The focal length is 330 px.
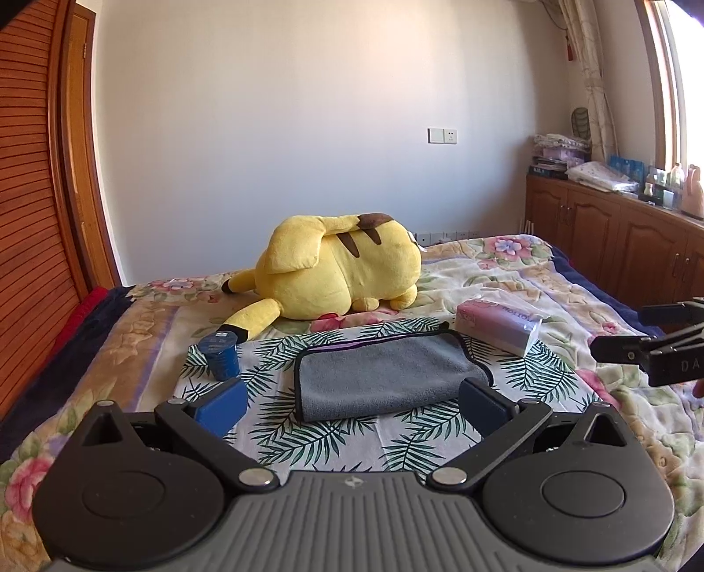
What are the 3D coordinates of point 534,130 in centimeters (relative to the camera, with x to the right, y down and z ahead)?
(105.1, -102.7, 151.8)

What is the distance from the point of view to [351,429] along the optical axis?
400mm

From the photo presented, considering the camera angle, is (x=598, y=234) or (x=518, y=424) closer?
(x=518, y=424)

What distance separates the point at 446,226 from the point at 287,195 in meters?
0.86

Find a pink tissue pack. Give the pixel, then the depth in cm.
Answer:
(497,326), 52.7 cm

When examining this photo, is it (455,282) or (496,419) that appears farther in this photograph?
(455,282)

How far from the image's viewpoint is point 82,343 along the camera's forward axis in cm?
51.6

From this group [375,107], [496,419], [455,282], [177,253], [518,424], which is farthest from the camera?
[177,253]

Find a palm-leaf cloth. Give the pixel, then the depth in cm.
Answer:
[273, 423], 41.2 cm

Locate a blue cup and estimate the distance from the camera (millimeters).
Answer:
[220, 354], 465 millimeters

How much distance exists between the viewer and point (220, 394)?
0.375 feet

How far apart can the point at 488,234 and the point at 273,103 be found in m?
1.37

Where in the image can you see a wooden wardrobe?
(31, 176)

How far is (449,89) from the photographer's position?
138.5 cm

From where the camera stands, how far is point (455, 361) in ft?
1.59

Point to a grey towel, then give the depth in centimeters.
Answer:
(383, 374), 48.4 centimeters

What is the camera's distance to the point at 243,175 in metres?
1.44

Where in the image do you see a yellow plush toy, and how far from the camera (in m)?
(339, 273), 0.684 m

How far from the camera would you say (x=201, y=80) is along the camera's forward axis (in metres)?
1.18

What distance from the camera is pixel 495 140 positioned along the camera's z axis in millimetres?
1530

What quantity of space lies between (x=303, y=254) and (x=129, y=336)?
42.3 cm

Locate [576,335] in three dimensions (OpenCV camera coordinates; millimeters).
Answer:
(467, 65, 578)

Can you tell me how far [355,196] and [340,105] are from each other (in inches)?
18.76
